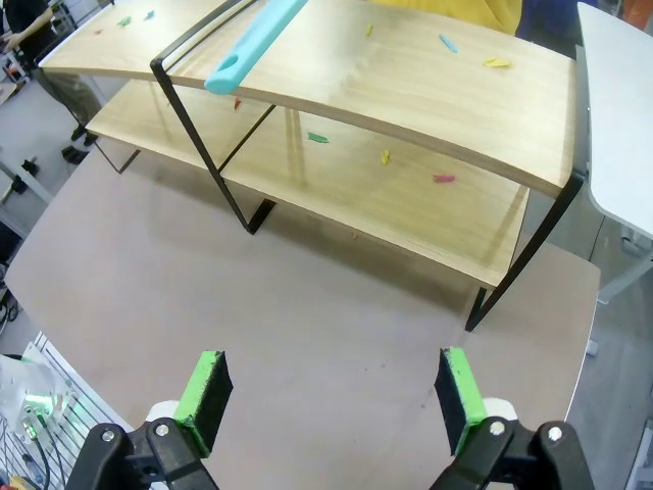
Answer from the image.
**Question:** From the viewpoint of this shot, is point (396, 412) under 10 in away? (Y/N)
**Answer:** N

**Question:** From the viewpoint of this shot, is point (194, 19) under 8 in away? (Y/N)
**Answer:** N

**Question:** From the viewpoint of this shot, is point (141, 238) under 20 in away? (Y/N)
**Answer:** N

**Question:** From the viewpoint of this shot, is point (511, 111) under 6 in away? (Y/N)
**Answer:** N

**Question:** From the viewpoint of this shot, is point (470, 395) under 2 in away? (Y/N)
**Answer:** N

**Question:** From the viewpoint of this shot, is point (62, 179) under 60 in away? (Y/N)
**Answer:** N

